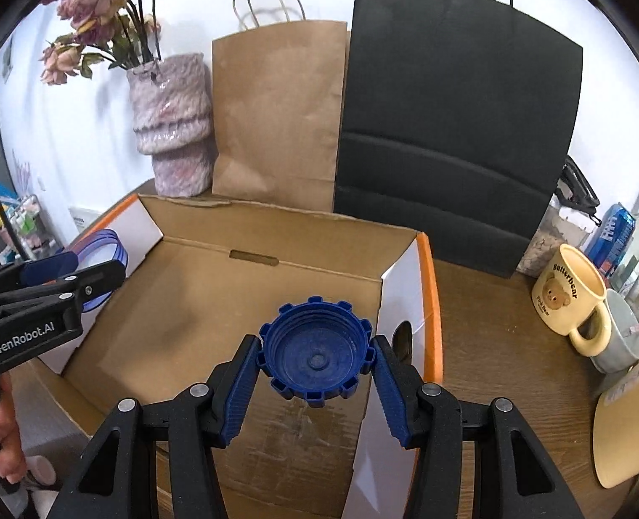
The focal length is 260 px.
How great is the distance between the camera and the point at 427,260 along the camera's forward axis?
181 mm

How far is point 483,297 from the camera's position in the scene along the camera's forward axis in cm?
25.0

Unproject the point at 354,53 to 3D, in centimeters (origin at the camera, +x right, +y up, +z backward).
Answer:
(3.5, 19.9, -18.8)

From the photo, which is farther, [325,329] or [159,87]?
[159,87]

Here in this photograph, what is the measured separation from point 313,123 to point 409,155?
0.398 ft

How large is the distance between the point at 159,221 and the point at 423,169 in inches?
12.23

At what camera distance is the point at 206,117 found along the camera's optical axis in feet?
1.061

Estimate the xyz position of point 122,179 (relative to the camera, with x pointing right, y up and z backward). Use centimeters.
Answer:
(-52.9, 22.4, -52.5)

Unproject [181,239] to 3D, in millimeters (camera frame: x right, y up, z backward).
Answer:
(-170, 27, -287)

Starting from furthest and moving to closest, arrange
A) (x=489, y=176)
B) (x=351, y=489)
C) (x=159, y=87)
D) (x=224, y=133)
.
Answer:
(x=224, y=133) > (x=159, y=87) > (x=489, y=176) > (x=351, y=489)

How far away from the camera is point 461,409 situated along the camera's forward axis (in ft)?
0.203

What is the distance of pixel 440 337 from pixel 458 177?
7.14 inches

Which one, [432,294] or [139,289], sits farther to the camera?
[139,289]

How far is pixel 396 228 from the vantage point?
21.4cm

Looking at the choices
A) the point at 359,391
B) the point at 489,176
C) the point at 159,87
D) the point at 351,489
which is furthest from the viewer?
the point at 159,87

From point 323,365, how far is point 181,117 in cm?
36.0

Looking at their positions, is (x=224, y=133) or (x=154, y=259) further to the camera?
(x=224, y=133)

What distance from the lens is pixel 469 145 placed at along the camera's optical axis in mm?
208

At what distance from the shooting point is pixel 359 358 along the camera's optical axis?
0.105 meters

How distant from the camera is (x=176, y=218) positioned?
0.875 feet

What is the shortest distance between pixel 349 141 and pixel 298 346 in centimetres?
21.3

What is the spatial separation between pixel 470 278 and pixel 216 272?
0.290 meters

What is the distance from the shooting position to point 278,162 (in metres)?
0.320
